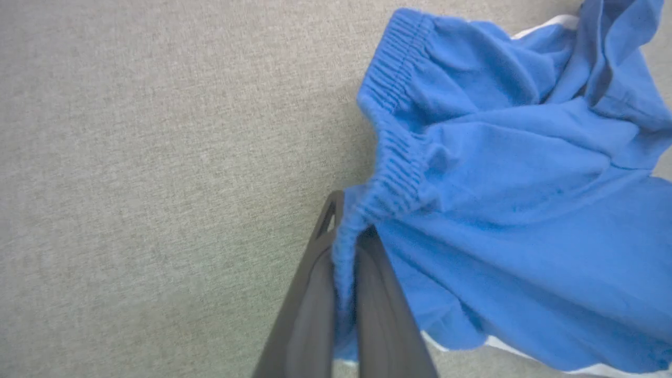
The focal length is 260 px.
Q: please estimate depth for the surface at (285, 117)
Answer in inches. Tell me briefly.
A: Looking through the camera, the surface at (285, 117) is about 6.0 inches away.
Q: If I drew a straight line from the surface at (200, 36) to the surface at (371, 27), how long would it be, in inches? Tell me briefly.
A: Taking depth into account, the surface at (200, 36) and the surface at (371, 27) are 4.4 inches apart.
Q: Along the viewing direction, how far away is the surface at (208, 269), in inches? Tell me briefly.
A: The distance between the lens and the surface at (208, 269) is 5.2 inches.
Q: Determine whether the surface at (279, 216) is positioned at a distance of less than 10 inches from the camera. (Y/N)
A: Y
